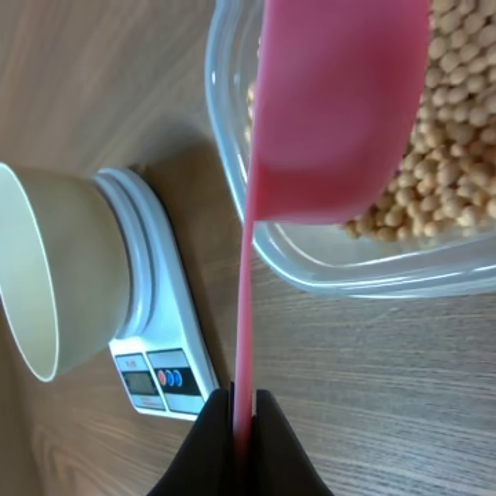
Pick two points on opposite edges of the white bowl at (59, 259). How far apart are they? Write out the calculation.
True span ≈ 13.6 cm
Edges: (40, 170), (82, 363)
Apparent span = √((82 − 40)² + (363 − 170)²) = 198 px
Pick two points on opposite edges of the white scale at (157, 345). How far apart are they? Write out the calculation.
True span ≈ 21.2 cm
Edges: (104, 169), (179, 417)
Apparent span = √((179 − 104)² + (417 − 169)²) = 259 px
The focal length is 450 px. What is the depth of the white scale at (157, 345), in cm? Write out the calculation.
Depth = focal length × true span ÷ apparent span = 450 × 21.2 ÷ 259 = 36.8 cm
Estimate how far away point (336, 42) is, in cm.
9.3
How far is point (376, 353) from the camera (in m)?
0.222
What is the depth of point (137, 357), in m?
0.396
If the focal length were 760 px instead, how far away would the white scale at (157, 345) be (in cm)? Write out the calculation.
Depth = focal length × true span ÷ apparent span = 760 × 21.2 ÷ 259 = 62.2 cm
